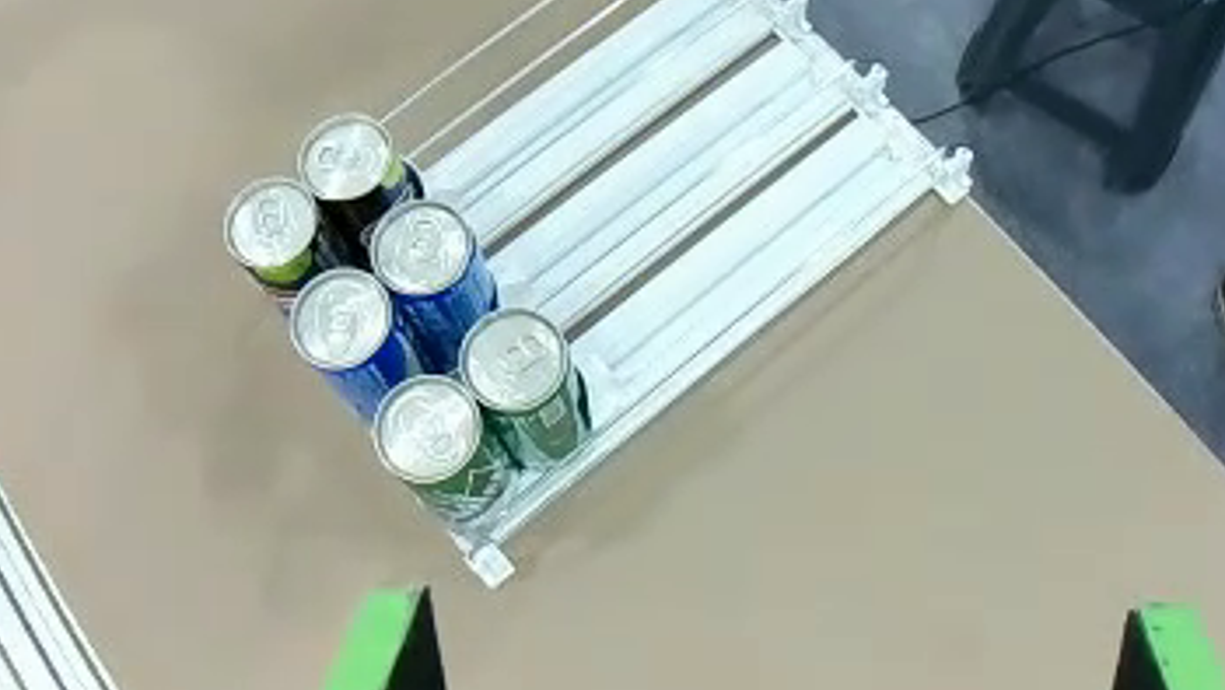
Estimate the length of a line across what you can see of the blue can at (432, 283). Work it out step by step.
Physical size ~ 4.8 cm
Edge pixels: (396, 304), (482, 256)
Size in pixels = sqrt((482 - 396)**2 + (304 - 256)**2) = 98 px
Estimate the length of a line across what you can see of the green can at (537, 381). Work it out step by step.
Physical size ~ 4.6 cm
Edge pixels: (484, 409), (571, 365)
Size in pixels = sqrt((571 - 484)**2 + (409 - 365)**2) = 97 px
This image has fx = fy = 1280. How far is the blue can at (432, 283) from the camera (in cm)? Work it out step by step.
Distance from the camera = focal length * physical size / size in pixels = 1280 * 4.8 / 98 = 62.7 cm
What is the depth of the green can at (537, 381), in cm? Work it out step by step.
Distance from the camera = focal length * physical size / size in pixels = 1280 * 4.6 / 97 = 60.7 cm
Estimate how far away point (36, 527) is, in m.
0.689
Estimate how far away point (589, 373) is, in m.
0.731
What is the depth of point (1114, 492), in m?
0.721
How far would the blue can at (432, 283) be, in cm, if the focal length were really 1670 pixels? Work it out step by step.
Distance from the camera = focal length * physical size / size in pixels = 1670 * 4.8 / 98 = 81.8 cm
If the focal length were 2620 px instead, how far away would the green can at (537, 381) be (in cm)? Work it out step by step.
Distance from the camera = focal length * physical size / size in pixels = 2620 * 4.6 / 97 = 124.2 cm
